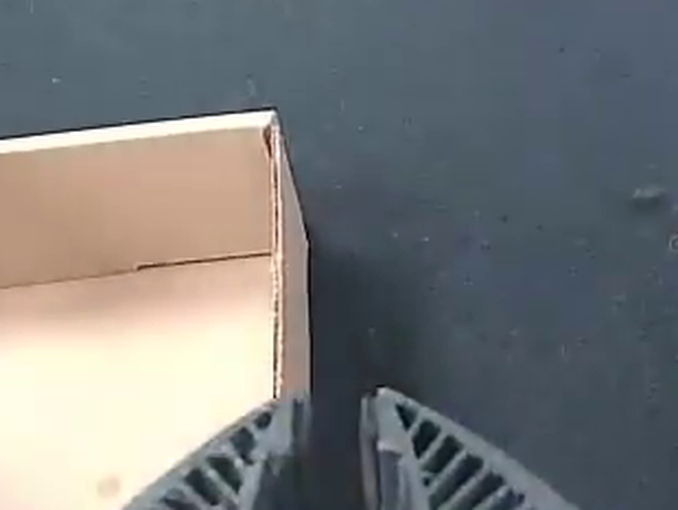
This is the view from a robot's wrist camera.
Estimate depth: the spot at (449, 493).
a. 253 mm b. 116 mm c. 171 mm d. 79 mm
b.

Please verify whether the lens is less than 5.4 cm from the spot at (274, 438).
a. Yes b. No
b.

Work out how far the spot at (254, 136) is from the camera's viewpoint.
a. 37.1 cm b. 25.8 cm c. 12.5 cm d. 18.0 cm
b.

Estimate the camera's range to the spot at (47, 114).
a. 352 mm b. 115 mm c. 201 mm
a.

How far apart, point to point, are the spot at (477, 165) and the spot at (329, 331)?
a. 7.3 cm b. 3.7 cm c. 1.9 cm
a.

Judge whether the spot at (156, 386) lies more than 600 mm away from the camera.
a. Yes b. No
b.

